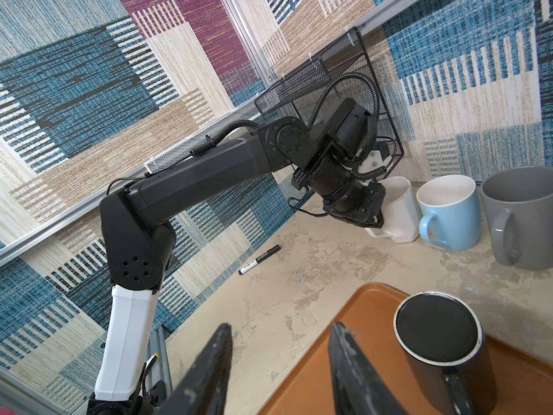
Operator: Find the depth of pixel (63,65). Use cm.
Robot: 57.6 centimetres
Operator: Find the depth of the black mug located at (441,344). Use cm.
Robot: 22.7 centimetres
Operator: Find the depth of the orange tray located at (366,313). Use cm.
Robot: 40.1 centimetres
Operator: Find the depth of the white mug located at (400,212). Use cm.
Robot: 43.7 centimetres
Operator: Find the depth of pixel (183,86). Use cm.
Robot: 71.1 centimetres
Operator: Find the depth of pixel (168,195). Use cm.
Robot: 30.2 centimetres
